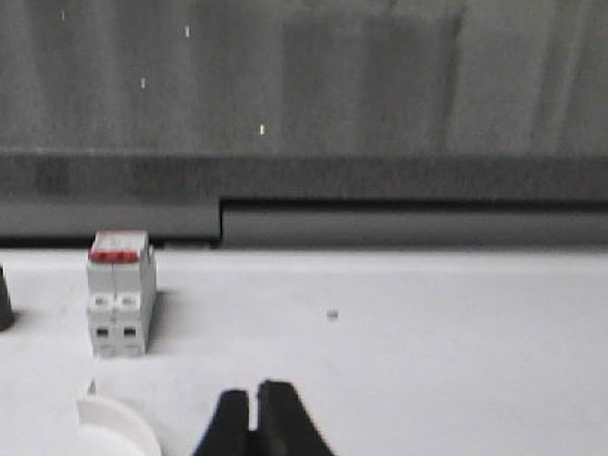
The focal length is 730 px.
Along the camera's viewing axis, the surface at <555, 336> is 52.9 cm out.
A straight line from the surface at <40, 297> to the surface at <450, 280> would be 31.6 cm long.
The camera sees the surface at <559, 434> at a depth of 44.8 cm.
From the viewpoint of this photo, the surface at <450, 280> is 58.2 cm away.
Relative to the camera, the surface at <40, 297> sits at a depth of 54.3 cm.
Looking through the camera, the surface at <187, 343> is about 50.4 cm away.
The 3D distance between the surface at <300, 145> and the surface at <187, 343> comes to 17.2 cm.
